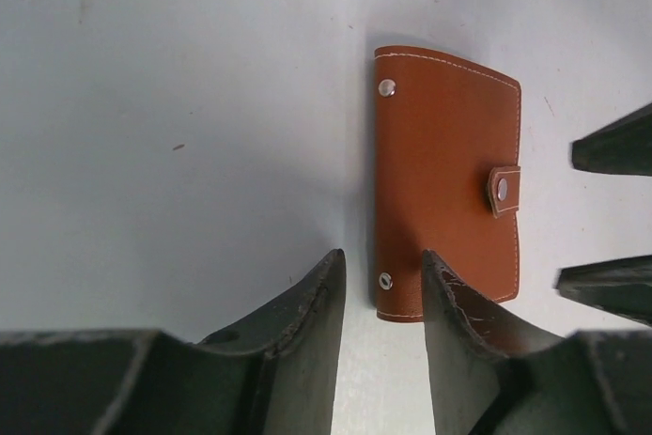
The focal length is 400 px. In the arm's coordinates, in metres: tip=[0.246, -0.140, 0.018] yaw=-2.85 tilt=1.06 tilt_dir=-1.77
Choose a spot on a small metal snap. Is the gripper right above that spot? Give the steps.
Small metal snap: pixel (388, 85)
Going straight down, the gripper lands at: (374, 257)
Offset right in the picture ~ 0.002 m
Offset up in the picture ~ 0.065 m
Picture right, in the arm's axes = (cos(yaw), sin(yaw)) = (cos(-2.85), sin(-2.85)) = (-0.958, -0.287)
Picture up, in the arm's axes = (-sin(yaw), cos(yaw)) = (0.287, -0.958)
Move = offset right * picture right + offset up * picture up = 0.002 * (-0.958, -0.287) + 0.065 * (0.287, -0.958) = (0.017, -0.063) m
New position = tip + move = (0.246, -0.140) + (0.017, -0.063) = (0.263, -0.203) m
Distance to move = sqrt(0.017**2 + (-0.063)**2) = 0.065 m
Lined up (within 0.02 m)? 0.065 >= 0.02, so no
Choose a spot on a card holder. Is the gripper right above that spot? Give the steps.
Card holder: pixel (446, 100)
Going straight down, the gripper lands at: (374, 257)
Offset right in the picture ~ 0.026 m
Offset up in the picture ~ 0.061 m
Picture right, in the arm's axes = (cos(yaw), sin(yaw)) = (cos(-2.85), sin(-2.85)) = (-0.958, -0.287)
Picture up, in the arm's axes = (-sin(yaw), cos(yaw)) = (0.287, -0.958)
Move = offset right * picture right + offset up * picture up = 0.026 * (-0.958, -0.287) + 0.061 * (0.287, -0.958) = (-0.007, -0.066) m
New position = tip + move = (0.246, -0.140) + (-0.007, -0.066) = (0.239, -0.206) m
Distance to move = sqrt((-0.007)**2 + (-0.066)**2) = 0.066 m
Lined up (within 0.02 m)? 0.066 >= 0.02, so no
